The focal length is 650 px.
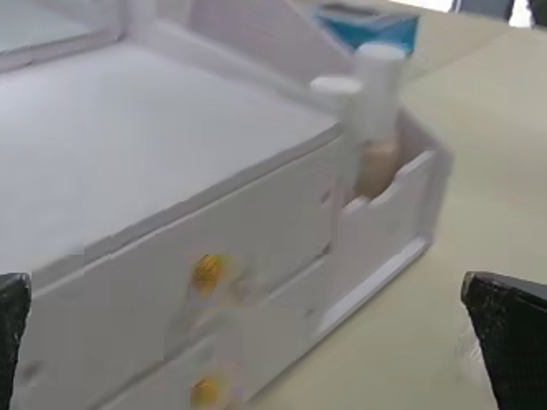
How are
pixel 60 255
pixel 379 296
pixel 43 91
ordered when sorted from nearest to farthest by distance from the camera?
pixel 60 255
pixel 43 91
pixel 379 296

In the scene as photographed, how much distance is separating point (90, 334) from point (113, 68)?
14.6 centimetres

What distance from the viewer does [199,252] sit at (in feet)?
0.655

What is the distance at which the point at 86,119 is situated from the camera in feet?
0.776

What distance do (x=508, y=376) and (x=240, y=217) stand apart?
0.128 metres

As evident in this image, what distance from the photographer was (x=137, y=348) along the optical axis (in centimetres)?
19.0

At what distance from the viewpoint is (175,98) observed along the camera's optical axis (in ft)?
0.843

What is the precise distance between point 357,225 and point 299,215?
0.072 m

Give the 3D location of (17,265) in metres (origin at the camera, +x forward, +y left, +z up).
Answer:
(0.155, 0.064, -0.015)

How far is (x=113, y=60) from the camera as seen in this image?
29.0 centimetres

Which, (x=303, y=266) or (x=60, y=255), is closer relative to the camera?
(x=60, y=255)

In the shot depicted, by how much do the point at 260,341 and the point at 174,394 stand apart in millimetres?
47

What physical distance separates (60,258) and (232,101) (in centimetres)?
11.7

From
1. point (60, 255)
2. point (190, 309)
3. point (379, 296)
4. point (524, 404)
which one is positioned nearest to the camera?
point (524, 404)

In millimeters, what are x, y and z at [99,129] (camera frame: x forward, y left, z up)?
(230, 63, 27)

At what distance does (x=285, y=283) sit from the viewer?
0.250 metres

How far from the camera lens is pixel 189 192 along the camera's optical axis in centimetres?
19.3

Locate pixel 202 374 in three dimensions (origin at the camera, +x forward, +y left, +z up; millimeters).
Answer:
(226, 26, -59)

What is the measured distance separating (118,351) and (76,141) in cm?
7.9

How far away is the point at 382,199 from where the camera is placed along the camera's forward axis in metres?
0.326

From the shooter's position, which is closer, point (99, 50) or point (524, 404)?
point (524, 404)

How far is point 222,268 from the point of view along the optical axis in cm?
21.2

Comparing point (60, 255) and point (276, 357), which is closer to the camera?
point (60, 255)
